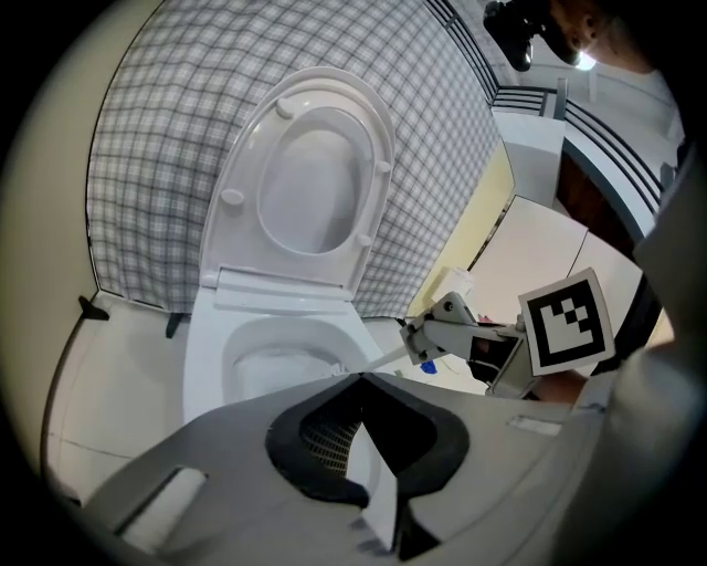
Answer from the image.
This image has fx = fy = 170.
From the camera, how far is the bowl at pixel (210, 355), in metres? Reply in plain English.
From the look of it, the bowl at pixel (210, 355) is 0.181 metres from the camera.
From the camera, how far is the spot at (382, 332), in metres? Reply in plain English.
From the look of it, the spot at (382, 332) is 1.195 metres from the camera.
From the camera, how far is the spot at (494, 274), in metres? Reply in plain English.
From the look of it, the spot at (494, 274) is 1.442 metres from the camera.
